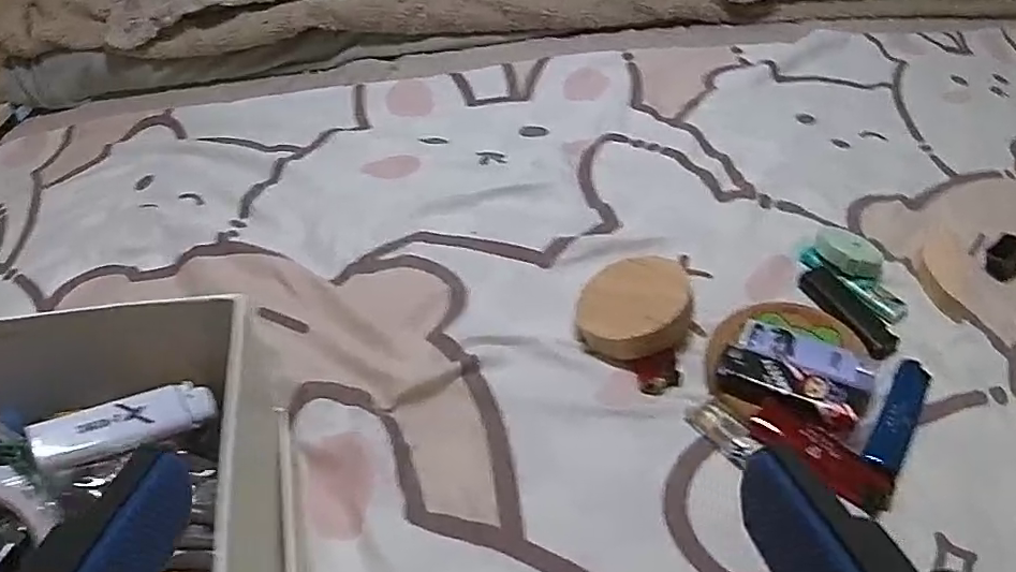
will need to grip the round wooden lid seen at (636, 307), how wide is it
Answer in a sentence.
I'd put it at 6.6 cm.
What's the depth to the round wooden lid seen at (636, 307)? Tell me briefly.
34.8 cm.
